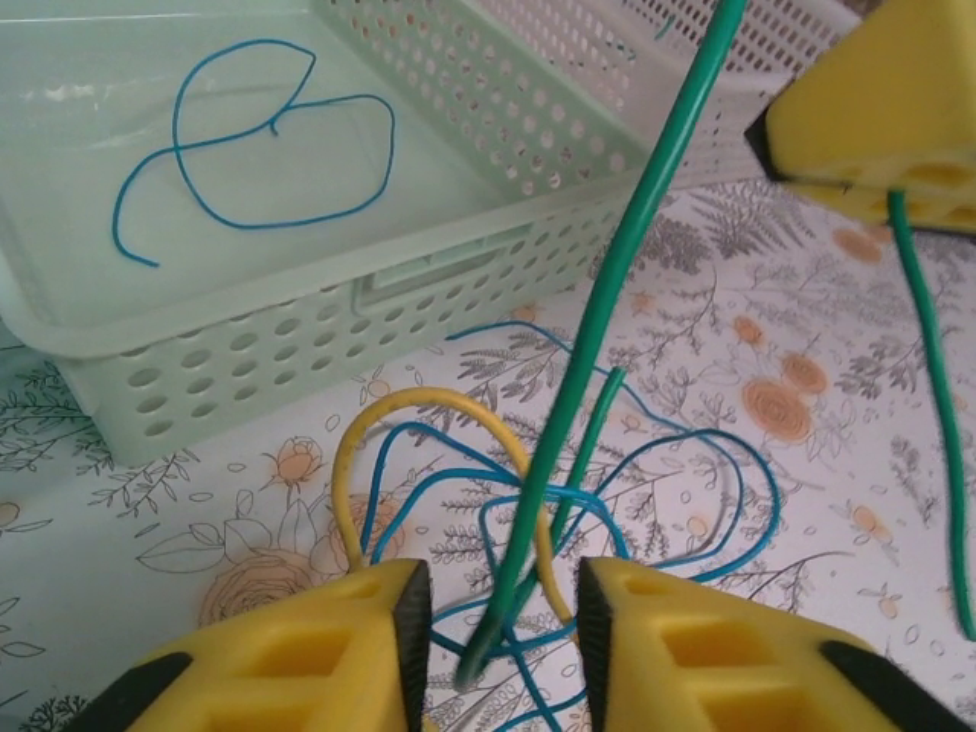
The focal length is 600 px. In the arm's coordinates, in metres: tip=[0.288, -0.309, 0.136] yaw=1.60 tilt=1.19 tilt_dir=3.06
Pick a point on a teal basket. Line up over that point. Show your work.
Teal basket: pixel (513, 179)
Where the gripper would land: (400, 731)
Offset right in the image ~ 0.033 m
Offset up in the image ~ 0.273 m
Image right, in the arm's axes = (cos(yaw), sin(yaw)) = (cos(1.60), sin(1.60)) = (-0.029, 1.000)
Image up, in the arm's axes = (-sin(yaw), cos(yaw)) = (-1.000, -0.029)
Move = offset right * image right + offset up * image up = 0.033 * (-0.029, 1.000) + 0.273 * (-1.000, -0.029) = (-0.274, 0.025) m
New position = tip + move = (0.288, -0.309) + (-0.274, 0.025) = (0.014, -0.284) m
Distance to move = sqrt((-0.274)**2 + 0.025**2) = 0.275 m
Lined up to begin with (within 0.02 m)? 0.275 >= 0.02, so no
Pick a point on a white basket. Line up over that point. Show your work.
White basket: pixel (601, 41)
Where the gripper would land: (400, 731)
Offset right in the image ~ 0.066 m
Offset up in the image ~ 0.321 m
Image right, in the arm's axes = (cos(yaw), sin(yaw)) = (cos(1.60), sin(1.60)) = (-0.029, 1.000)
Image up, in the arm's axes = (-sin(yaw), cos(yaw)) = (-1.000, -0.029)
Move = offset right * image right + offset up * image up = 0.066 * (-0.029, 1.000) + 0.321 * (-1.000, -0.029) = (-0.323, 0.057) m
New position = tip + move = (0.288, -0.309) + (-0.323, 0.057) = (-0.035, -0.252) m
Distance to move = sqrt((-0.323)**2 + 0.057**2) = 0.328 m
Lined up to begin with (within 0.02 m)? 0.328 >= 0.02, so no
